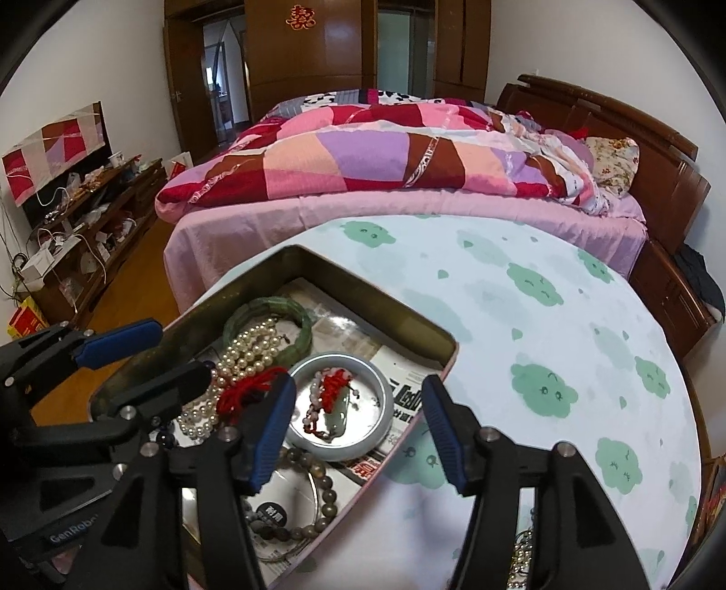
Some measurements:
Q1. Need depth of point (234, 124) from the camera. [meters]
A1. Maybe 3.577 m.

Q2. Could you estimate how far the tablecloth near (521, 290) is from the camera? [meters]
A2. 0.243 m from the camera.

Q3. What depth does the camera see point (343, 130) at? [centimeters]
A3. Close to 71.9 cm.

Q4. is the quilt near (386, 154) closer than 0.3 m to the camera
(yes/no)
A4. No.

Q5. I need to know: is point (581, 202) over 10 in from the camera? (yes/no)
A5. Yes.

